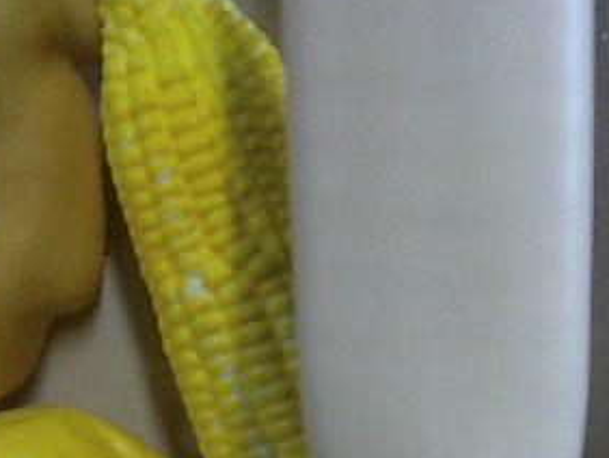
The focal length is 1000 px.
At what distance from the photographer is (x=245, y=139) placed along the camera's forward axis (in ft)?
0.626

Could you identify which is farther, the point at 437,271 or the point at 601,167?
the point at 601,167

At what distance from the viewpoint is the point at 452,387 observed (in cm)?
10.3

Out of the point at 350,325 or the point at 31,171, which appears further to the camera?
the point at 31,171

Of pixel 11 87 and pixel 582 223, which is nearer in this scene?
pixel 582 223

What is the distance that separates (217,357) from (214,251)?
0.020 m

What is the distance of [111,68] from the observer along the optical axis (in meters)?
0.198

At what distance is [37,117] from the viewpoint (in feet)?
0.694

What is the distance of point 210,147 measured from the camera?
0.191m

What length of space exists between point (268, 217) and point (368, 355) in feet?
0.289

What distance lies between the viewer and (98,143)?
0.723 ft

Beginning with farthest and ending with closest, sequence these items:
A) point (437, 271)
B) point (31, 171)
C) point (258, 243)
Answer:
point (31, 171) → point (258, 243) → point (437, 271)

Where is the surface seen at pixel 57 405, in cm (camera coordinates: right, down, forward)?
(-5.9, 4.2, 23.8)

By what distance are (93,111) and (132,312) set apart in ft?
0.153

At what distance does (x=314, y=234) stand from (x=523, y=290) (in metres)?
0.023

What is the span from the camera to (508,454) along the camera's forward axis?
0.337 feet

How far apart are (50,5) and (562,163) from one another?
5.30 inches

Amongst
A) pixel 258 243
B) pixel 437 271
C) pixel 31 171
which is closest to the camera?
pixel 437 271

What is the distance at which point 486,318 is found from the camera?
0.103 meters

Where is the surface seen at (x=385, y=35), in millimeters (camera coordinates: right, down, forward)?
(8, -20, 105)

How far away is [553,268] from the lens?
0.104m

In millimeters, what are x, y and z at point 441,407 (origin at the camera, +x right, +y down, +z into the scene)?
(14, 19, 103)

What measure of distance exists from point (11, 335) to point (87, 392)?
2.7 cm
